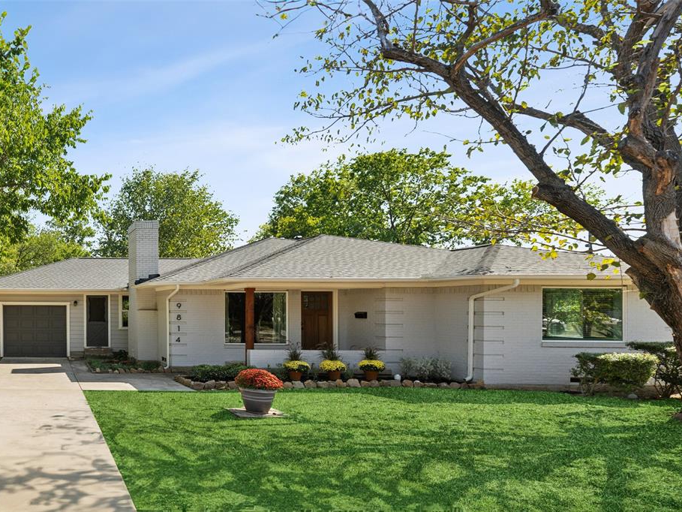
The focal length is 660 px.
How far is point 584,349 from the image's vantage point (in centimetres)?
1512

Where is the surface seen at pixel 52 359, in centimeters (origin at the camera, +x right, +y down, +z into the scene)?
(-999, 357, 2274)

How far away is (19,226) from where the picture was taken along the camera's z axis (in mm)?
16859

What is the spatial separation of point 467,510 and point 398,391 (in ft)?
26.4

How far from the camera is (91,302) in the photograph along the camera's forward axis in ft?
78.6

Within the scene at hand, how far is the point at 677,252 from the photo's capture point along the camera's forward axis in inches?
370

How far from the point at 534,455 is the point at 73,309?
19.8 metres

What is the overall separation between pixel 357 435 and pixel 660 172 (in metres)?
5.50

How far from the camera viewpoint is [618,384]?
13.3m

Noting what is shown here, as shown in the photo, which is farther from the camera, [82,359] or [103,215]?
[82,359]

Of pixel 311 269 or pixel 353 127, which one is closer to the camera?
pixel 353 127

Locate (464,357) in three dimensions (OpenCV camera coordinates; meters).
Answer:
(2.92, 2.41, 15.74)

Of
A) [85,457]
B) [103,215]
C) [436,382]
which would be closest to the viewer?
[85,457]

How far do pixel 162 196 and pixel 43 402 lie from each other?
36.7 meters

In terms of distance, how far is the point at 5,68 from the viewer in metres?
17.4

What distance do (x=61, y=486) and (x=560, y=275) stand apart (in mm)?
11008

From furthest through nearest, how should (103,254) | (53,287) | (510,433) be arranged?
(103,254)
(53,287)
(510,433)

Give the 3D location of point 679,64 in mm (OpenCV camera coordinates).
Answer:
(5609, -3166, 11064)

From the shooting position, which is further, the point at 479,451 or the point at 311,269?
the point at 311,269

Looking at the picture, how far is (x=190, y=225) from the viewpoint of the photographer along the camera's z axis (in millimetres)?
46872

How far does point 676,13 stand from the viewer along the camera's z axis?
9111 mm

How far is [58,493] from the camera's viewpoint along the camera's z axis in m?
6.33

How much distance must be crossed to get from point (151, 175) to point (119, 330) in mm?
26549
